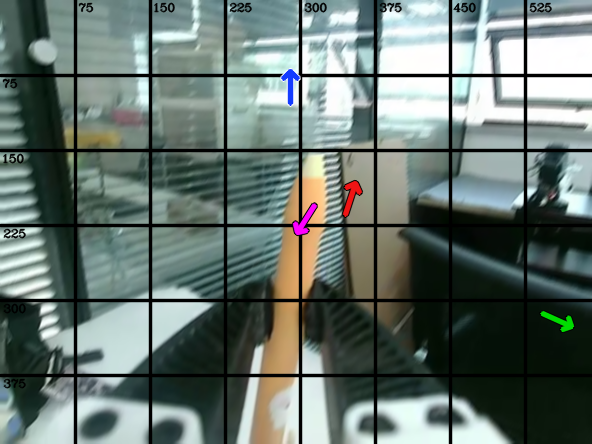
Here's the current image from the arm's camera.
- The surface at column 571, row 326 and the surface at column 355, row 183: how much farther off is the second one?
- about 26.1 inches
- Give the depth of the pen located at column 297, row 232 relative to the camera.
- about 4.9 inches
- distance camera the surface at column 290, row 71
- about 37.1 inches
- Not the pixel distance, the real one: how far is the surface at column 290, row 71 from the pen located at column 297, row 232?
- about 34.9 inches
